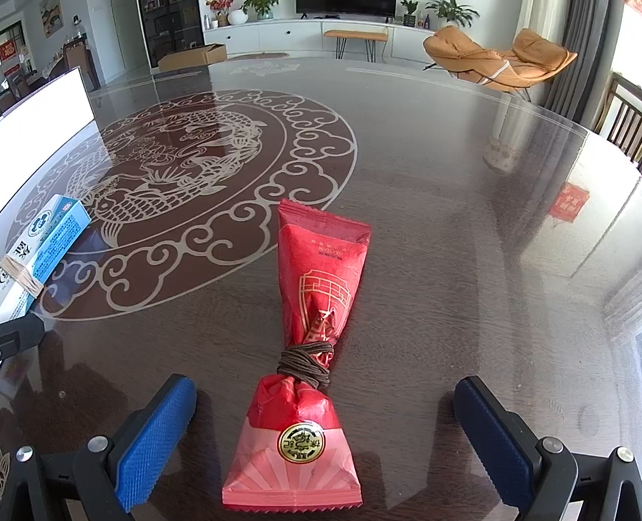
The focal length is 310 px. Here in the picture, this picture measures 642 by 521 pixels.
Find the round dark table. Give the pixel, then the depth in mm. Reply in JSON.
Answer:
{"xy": [492, 207], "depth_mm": 182}

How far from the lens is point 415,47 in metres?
2.01

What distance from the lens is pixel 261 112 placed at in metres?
0.28

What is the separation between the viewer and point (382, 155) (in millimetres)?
216

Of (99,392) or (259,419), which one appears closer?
(259,419)

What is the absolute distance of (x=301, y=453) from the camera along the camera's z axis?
0.243 feet

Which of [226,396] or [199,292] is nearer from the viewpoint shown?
[226,396]

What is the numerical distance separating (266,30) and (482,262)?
3012 millimetres

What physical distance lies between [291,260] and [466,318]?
0.08 meters

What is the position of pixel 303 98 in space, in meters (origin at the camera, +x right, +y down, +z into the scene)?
(-0.019, -0.175, 0.298)

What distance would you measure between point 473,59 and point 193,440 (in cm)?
180.2

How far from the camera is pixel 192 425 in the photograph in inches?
3.86

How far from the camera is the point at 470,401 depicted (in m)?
0.09

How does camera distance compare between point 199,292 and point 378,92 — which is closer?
point 199,292

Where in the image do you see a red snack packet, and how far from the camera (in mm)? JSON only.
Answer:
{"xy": [313, 347], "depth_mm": 97}

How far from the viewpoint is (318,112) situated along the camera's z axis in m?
0.27

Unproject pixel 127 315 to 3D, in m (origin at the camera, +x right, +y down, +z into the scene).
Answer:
(-0.097, 0.025, 0.130)

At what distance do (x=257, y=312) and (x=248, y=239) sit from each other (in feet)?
0.15

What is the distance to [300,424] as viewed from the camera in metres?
0.08
